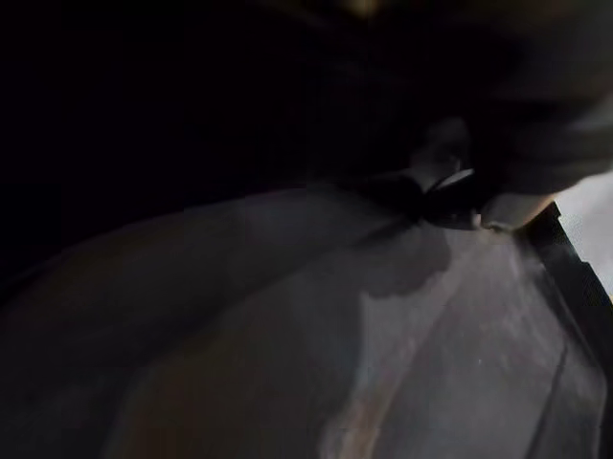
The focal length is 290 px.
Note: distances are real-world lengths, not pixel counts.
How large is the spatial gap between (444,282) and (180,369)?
0.355 ft

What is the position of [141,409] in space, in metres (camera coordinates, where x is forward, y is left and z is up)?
(0.061, 0.037, -0.036)

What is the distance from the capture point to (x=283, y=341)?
0.082 meters

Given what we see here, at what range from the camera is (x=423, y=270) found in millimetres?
124

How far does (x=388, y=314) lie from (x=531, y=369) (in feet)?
0.286

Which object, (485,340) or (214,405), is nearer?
(214,405)

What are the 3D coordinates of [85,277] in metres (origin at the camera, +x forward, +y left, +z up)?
(0.066, 0.052, -0.009)

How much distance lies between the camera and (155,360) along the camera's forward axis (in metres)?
0.066

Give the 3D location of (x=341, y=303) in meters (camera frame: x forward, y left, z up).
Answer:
(0.097, -0.009, -0.022)

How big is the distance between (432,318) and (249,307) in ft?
0.248

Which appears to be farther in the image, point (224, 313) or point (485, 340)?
point (485, 340)

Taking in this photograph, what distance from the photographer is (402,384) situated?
0.317 feet

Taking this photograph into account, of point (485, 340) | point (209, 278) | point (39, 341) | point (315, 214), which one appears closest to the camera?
point (39, 341)

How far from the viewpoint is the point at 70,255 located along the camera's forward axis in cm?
6.5

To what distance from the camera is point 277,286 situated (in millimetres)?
87

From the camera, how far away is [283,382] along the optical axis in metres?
0.078

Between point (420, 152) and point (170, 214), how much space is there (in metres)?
0.094

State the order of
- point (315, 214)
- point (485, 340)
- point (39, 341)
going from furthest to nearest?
point (485, 340) > point (315, 214) > point (39, 341)

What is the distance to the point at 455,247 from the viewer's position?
14.1cm

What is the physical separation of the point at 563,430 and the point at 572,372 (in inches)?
1.38

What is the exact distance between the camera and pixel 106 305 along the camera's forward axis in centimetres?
6.6

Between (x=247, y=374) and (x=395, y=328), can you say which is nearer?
(x=247, y=374)

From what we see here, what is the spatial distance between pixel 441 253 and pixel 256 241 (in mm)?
89
